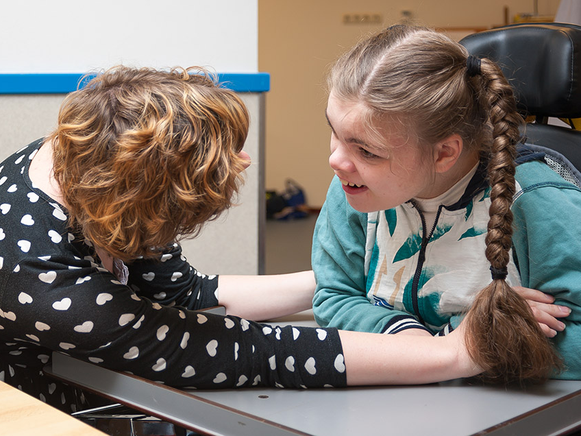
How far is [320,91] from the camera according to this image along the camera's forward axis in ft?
3.82

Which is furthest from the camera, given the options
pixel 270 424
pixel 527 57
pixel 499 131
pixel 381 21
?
pixel 381 21

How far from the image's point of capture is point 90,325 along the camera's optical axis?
0.89 m

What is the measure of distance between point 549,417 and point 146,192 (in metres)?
0.52

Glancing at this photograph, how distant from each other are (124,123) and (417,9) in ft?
18.9

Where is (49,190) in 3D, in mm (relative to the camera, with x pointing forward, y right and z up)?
(959, -311, 35)

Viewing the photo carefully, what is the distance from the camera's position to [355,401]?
900 millimetres

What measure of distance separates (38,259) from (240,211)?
1580 millimetres

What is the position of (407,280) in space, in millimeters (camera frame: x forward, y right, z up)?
(1129, 174, -93)

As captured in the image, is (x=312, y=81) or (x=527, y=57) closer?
(x=527, y=57)

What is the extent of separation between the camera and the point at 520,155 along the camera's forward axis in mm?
1078

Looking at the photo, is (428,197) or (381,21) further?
(381,21)

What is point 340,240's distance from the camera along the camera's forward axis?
1.20m

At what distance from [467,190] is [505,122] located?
15cm

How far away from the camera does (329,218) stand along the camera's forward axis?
1.23 m

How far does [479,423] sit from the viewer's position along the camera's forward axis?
2.65ft

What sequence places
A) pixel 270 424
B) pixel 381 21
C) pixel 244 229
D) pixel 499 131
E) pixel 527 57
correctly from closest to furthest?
pixel 270 424 < pixel 499 131 < pixel 527 57 < pixel 244 229 < pixel 381 21

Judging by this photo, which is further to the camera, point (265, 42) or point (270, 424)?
point (265, 42)

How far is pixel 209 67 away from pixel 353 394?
5.41 ft

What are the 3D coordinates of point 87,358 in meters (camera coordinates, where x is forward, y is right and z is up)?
(0.93, -0.26, -0.18)

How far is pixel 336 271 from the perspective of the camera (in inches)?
47.3

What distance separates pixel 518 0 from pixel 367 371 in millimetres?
5766

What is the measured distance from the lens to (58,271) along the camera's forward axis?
2.92ft
